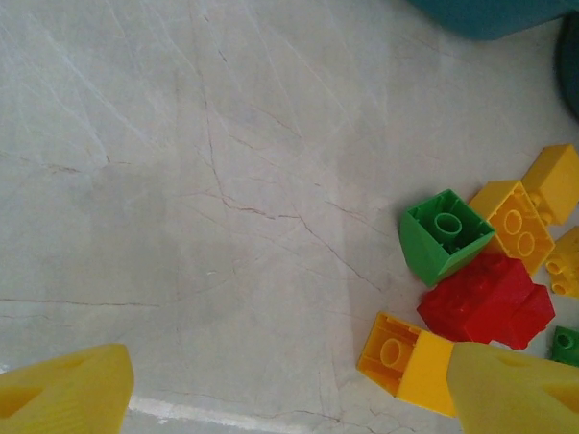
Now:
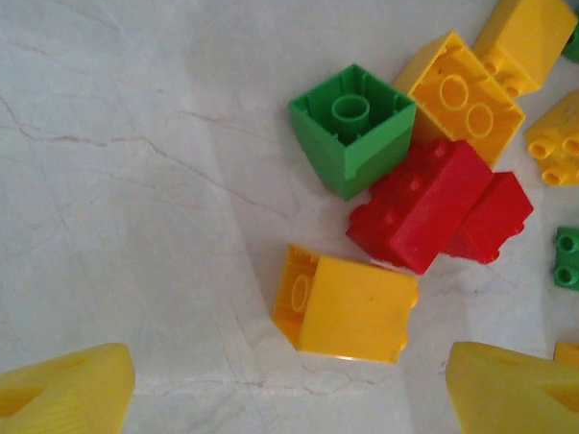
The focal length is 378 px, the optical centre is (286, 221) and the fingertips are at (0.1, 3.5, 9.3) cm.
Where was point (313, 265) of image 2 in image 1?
[410, 335]
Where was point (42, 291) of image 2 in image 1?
[208, 322]
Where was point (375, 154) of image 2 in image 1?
[461, 260]
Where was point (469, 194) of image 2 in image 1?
[517, 299]
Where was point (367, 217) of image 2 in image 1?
[442, 303]
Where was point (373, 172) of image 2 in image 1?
[452, 271]
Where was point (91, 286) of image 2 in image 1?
[241, 324]
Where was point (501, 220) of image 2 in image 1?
[534, 321]
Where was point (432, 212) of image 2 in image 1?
[493, 309]
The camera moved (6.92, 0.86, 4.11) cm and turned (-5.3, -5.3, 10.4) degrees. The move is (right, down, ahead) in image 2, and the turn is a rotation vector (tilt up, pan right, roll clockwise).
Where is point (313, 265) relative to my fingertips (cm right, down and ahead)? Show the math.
Same point in image 1: (410, 335)
Lens distortion: small
With the camera's turn undone = (410, 335) rotated by (5.3, 5.3, -10.4) degrees = (463, 274)
Parallax in x = 463 - 313 = 150 px
Pixels from centre = 463 - 286 = 177 px
Depth = (focal length · move right - pixels from centre · move ahead) / parallax = (378 · 6.92 - 177 · 4.11) / 150 = (2615.76 - 727.47) / 150 = 1888.29 / 150 = 12.6 cm
Right of the camera = (x - centre x) · depth / focal length = (313 - 286) · 12.6 / 378 = 0.9 cm
Down from the camera = (y - centre y) · depth / focal length = (265 - 221) · 12.6 / 378 = 1.5 cm
From the fingertips = (right, down, depth) - fingertips = (0.9, 1.5, 12.6) - (0.1, 3.5, 9.3) = (0.8, -2.0, 3.3) cm
Between the fingers? no
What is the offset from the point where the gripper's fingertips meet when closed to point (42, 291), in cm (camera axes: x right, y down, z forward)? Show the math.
Same point in image 1: (208, 322)
Lens distortion: small
With the camera's turn undone = (208, 322) rotated by (5.3, 5.3, -10.4) degrees = (261, 293)
Parallax in x = 261 - 42 = 219 px
Pixels from centre = 261 - 286 = -25 px
Depth = (focal length · move right - pixels from centre · move ahead) / parallax = (378 · 6.92 - (-25) · 4.11) / 219 = (2615.76 - (-102.75)) / 219 = 2718.51 / 219 = 12.4 cm
Right of the camera = (x - centre x) · depth / focal length = (42 - 286) · 12.4 / 378 = -8.0 cm
Down from the camera = (y - centre y) · depth / focal length = (291 - 221) · 12.4 / 378 = 2.3 cm
From the fingertips = (right, down, depth) - fingertips = (-8.0, 2.3, 12.4) - (0.1, 3.5, 9.3) = (-8.1, -1.2, 3.1) cm
Between the fingers? no
